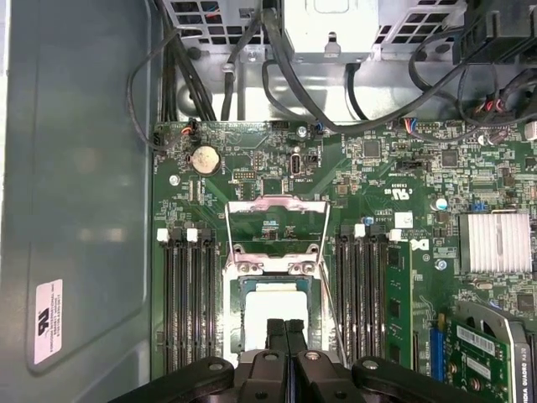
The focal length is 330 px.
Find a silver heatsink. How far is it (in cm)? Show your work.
Location: (495, 239)
Edge pixels: (460, 244), (529, 242)
Span in pixels = sqrt((529 - 460)^2 + (244 - 242)^2) = 69 px
Physical span ≈ 4.6 cm
Distance from the camera = focal length * physical span / span in pixels = 330 * 4.6 / 69 = 22.0 cm
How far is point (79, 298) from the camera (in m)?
0.153
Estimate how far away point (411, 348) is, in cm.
20.5
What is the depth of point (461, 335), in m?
0.206
